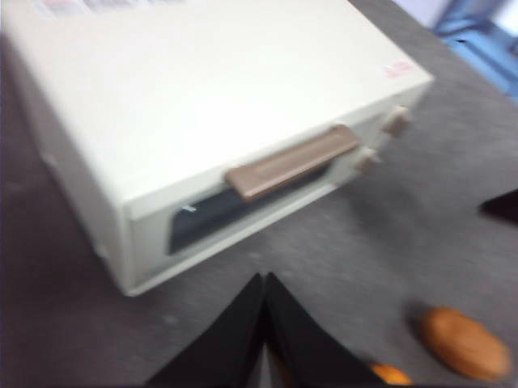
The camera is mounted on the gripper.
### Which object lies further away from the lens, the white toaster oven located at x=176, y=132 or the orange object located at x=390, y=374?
The orange object

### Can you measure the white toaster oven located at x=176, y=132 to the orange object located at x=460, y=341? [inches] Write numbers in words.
Fifteen inches

